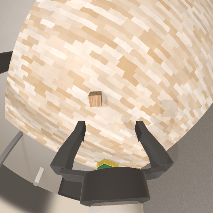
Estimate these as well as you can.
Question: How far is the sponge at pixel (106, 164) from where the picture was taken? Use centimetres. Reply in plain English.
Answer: 40.2 cm from the camera.

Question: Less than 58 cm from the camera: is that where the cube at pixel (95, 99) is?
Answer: yes

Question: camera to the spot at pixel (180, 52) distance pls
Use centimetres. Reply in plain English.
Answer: About 22.4 cm from the camera.

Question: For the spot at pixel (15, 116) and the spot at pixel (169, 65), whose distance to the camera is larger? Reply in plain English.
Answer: The more distant is the spot at pixel (15, 116).

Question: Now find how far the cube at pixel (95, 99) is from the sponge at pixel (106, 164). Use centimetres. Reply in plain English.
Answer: That's roughly 29.6 cm.

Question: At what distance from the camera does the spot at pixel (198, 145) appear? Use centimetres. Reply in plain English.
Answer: I'd say 35.4 cm.

